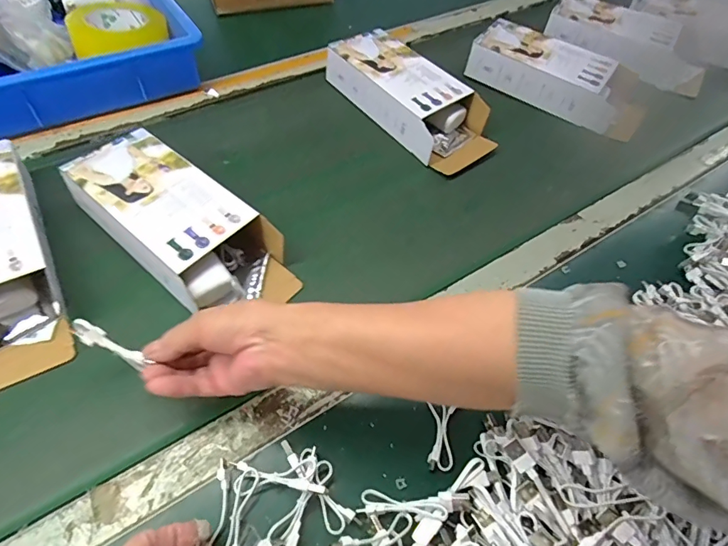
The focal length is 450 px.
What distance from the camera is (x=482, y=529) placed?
0.324 meters

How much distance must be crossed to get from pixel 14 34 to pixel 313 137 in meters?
0.401

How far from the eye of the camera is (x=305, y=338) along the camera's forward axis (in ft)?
0.973

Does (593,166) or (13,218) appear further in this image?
(593,166)

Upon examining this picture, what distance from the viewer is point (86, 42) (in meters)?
0.611

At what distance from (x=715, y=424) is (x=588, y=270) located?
0.965 ft

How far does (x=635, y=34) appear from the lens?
27.62 inches

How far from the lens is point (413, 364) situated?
28.3cm

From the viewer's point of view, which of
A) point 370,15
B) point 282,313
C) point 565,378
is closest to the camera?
point 565,378

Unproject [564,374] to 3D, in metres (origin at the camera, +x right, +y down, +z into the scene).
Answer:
(0.119, 0.060, 0.268)

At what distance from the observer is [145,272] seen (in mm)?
456

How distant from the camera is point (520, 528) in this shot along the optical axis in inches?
12.61

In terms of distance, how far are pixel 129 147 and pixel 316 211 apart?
8.25 inches

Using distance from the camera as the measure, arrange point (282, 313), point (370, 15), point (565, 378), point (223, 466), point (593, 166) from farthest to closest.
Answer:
point (370, 15) > point (593, 166) > point (223, 466) > point (282, 313) > point (565, 378)

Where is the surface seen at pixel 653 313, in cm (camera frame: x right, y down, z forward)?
(16.9, 2.4, 26.5)

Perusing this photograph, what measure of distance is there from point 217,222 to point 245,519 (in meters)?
0.257

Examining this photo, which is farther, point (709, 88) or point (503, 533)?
point (709, 88)

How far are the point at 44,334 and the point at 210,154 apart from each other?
10.86 inches

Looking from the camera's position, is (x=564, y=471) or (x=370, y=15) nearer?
(x=564, y=471)

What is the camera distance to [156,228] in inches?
16.80

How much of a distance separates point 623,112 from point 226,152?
536 mm

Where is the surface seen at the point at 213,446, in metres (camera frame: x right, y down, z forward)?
(-0.121, 0.139, 0.364)

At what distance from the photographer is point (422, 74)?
59.9 cm
